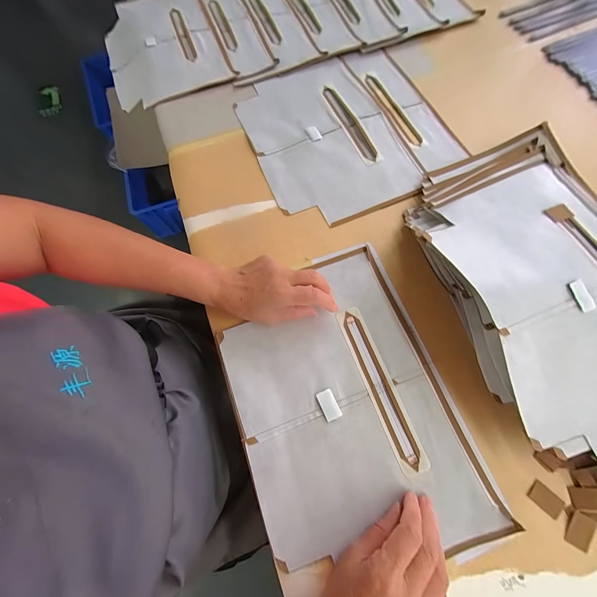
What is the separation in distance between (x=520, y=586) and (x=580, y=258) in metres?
0.341

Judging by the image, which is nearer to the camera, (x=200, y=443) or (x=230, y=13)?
(x=200, y=443)

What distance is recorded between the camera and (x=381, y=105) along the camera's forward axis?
46.2 centimetres

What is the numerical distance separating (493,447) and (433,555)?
13.5 centimetres

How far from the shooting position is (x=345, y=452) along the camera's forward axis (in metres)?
0.302

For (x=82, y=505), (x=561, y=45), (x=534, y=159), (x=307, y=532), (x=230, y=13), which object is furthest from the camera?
(x=230, y=13)

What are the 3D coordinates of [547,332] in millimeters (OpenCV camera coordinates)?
(254, 35, 269)

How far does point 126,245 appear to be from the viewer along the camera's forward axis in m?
0.300

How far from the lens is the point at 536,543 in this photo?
26.9cm

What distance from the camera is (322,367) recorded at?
329mm

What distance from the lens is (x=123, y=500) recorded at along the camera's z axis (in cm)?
19.1

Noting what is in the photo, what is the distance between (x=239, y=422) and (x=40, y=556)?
179mm

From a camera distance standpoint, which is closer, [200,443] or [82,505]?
[82,505]

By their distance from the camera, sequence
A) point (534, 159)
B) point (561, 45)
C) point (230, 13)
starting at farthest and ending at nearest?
point (230, 13)
point (561, 45)
point (534, 159)

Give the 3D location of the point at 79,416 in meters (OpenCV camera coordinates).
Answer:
(-0.157, 0.084, 0.189)

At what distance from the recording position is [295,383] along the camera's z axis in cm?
32.2

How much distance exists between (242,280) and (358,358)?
0.175 m

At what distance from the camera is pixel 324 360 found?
33.2 centimetres

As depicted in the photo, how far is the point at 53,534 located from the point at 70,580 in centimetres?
2.8

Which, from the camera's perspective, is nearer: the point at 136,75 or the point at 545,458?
the point at 545,458

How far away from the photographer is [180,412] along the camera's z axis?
29.2 cm

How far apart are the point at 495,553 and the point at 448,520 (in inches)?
1.96

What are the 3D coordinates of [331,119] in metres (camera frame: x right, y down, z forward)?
(0.056, -0.304, 0.448)
